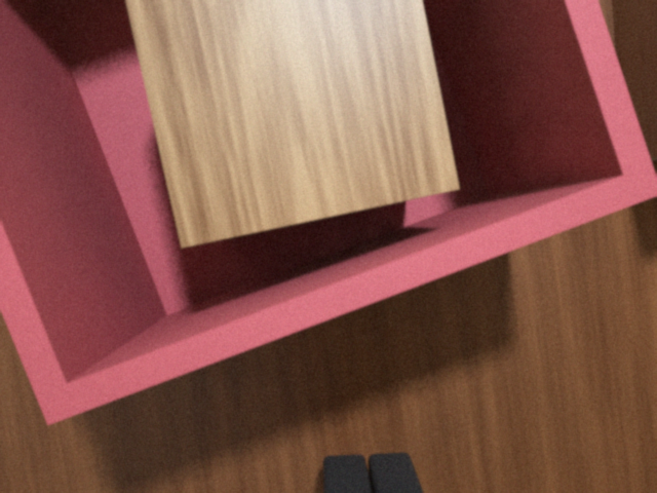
Q1. what's the in-plane offset to the cube at (291, 109) from the tool tip's line
A1. Left: 1.8 cm / up: 8.9 cm

Q2. If the end effector should aim straight at the bin at (120, 231), what in-plane move is needed?
A2. Left: 6.3 cm / up: 6.6 cm

Q3. Required end-effector translation to the surface at (391, 368)?
A3. Right: 0.8 cm / up: 2.6 cm / forward: 1.5 cm

